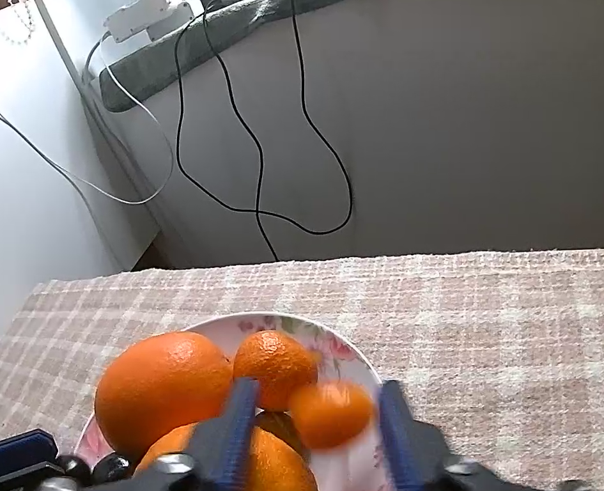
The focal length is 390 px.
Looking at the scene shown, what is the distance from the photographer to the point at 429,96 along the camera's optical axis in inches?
17.24

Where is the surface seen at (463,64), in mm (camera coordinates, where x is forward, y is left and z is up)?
(398, -183, 216)

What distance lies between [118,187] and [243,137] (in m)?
0.273

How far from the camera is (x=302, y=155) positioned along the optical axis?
0.535 meters

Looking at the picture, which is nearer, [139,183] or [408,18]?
[408,18]

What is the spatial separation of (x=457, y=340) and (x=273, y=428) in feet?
0.352

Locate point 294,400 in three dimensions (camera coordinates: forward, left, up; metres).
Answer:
(0.154, 0.003, -0.064)

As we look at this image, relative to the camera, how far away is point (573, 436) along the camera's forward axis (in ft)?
0.424

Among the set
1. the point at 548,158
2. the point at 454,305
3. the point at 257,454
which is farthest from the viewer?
the point at 548,158

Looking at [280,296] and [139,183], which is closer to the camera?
[280,296]

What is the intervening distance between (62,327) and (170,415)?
27.6cm

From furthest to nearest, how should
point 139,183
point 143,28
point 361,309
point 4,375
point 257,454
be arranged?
1. point 139,183
2. point 143,28
3. point 4,375
4. point 361,309
5. point 257,454

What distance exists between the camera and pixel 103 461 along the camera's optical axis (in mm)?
134

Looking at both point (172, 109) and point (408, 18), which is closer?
point (408, 18)

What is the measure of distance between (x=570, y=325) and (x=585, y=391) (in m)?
0.042

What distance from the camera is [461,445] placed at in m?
0.149

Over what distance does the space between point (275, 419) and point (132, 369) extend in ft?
0.221

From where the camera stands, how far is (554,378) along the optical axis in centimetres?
15.5

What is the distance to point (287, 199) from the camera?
586 millimetres

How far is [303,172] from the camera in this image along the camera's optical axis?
552mm

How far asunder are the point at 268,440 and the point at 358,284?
0.144 meters

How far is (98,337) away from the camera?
0.309 meters

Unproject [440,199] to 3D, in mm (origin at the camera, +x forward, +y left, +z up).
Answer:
(524, -192, 67)
